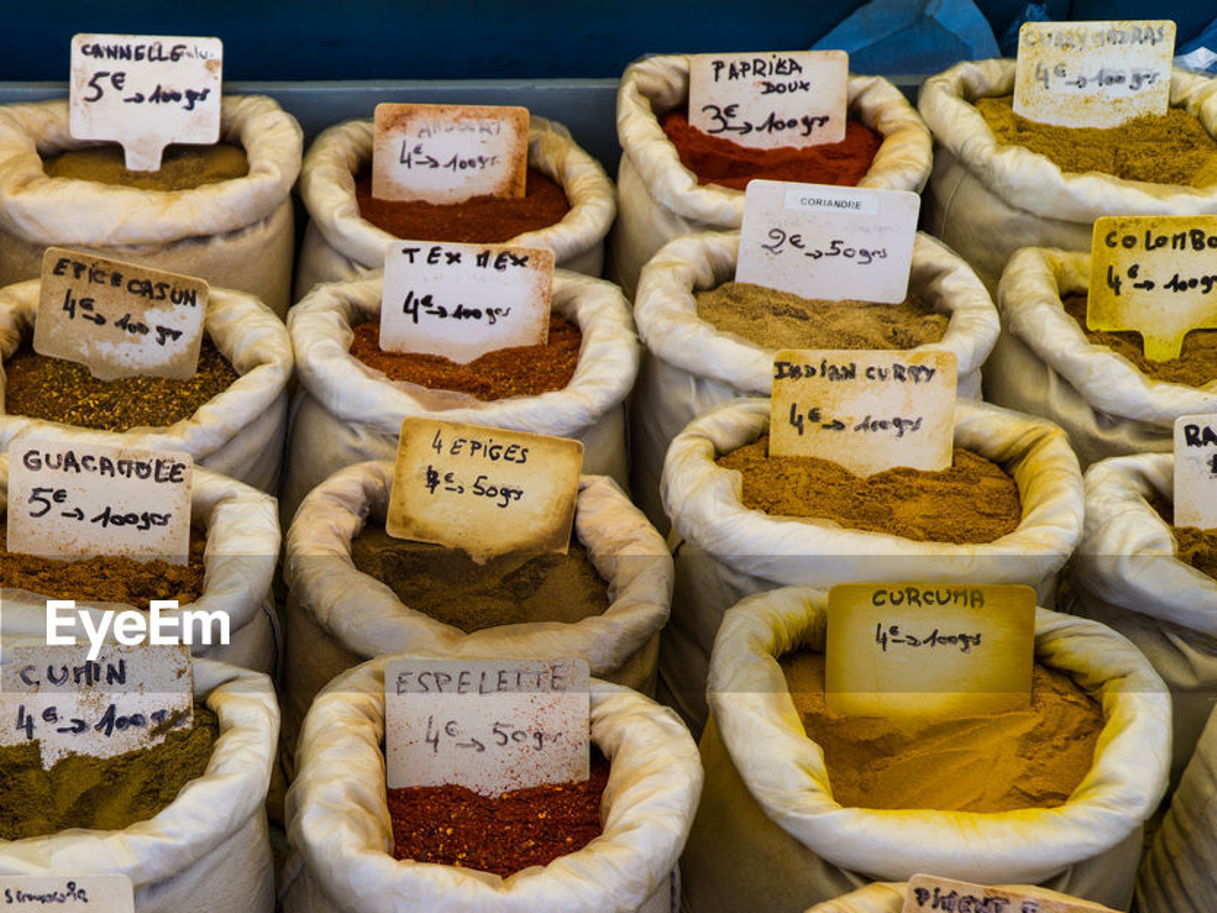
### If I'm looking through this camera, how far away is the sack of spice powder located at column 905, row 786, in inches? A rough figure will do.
62in.

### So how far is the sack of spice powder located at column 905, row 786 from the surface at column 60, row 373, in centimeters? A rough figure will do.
71cm.

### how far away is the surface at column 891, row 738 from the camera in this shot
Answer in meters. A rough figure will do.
1.60m.

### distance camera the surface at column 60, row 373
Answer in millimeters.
1888mm.

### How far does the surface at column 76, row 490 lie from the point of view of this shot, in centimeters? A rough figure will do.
168cm.

